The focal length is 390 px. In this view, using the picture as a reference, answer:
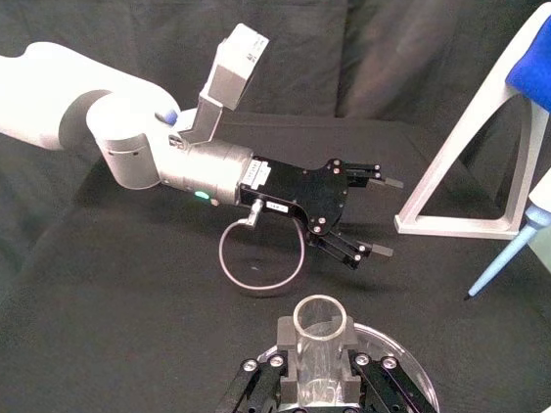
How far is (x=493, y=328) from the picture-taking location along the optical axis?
0.391m

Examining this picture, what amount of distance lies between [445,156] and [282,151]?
297 millimetres

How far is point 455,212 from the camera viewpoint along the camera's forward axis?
0.549m

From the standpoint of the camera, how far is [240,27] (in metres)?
0.257

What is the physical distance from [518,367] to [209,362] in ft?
0.951

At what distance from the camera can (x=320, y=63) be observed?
0.727 m

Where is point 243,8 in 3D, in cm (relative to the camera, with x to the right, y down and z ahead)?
(-5.6, -34.6, 67.2)

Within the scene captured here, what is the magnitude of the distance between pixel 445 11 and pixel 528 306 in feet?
1.711

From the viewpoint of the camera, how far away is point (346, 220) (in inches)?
20.43

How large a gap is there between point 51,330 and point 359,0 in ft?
2.200

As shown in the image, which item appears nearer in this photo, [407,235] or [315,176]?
[315,176]

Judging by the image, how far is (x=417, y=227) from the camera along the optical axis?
1.639 feet

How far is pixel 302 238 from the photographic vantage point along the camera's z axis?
1.281ft

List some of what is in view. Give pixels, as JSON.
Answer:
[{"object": "test tube", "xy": [320, 317]}]

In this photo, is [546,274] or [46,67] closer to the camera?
[46,67]

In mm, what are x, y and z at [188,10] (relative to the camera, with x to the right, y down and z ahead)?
(-153, -345, 679)

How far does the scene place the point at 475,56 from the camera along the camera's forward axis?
0.708m

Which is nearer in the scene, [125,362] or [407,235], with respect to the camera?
[125,362]
